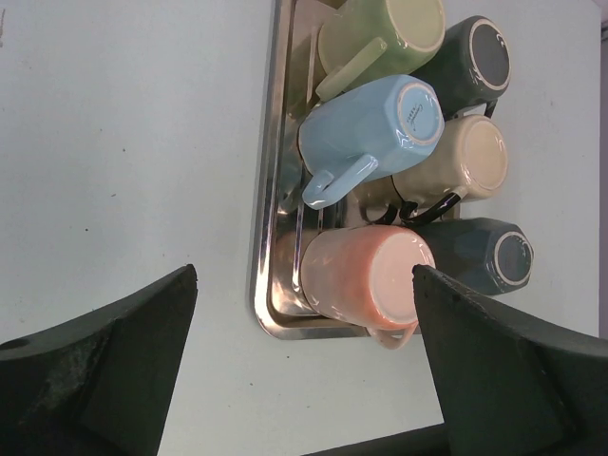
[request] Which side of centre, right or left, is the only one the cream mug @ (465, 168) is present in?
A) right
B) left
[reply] A)
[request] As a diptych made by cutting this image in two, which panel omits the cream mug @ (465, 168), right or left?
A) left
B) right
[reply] A)
